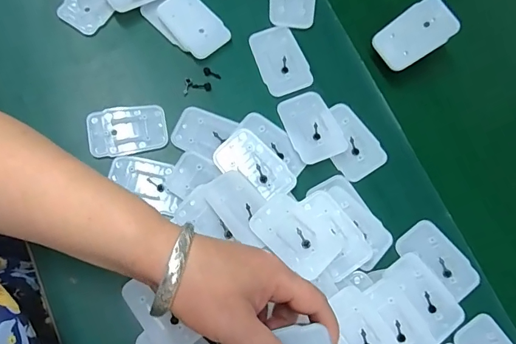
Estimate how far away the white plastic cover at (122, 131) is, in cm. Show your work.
Opposite edges: (87, 136), (166, 123)
Real size ~ 7.2 cm
Size in pixels = sqrt((166 - 87)**2 + (136 - 123)**2) = 80 px
Focal length ~ 420 px
Distance = focal length * real size / size in pixels = 420 * 7.2 / 80 = 37.8 cm
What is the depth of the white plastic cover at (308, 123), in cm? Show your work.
Opposite edges: (298, 95), (328, 159)
Real size ~ 6.4 cm
Size in pixels = sqrt((328 - 298)**2 + (159 - 95)**2) = 71 px
Distance = focal length * real size / size in pixels = 420 * 6.4 / 71 = 37.9 cm
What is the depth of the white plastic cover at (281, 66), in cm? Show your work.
Opposite edges: (268, 28), (292, 93)
Real size ~ 6.6 cm
Size in pixels = sqrt((292 - 268)**2 + (93 - 28)**2) = 69 px
Distance = focal length * real size / size in pixels = 420 * 6.6 / 69 = 40.2 cm
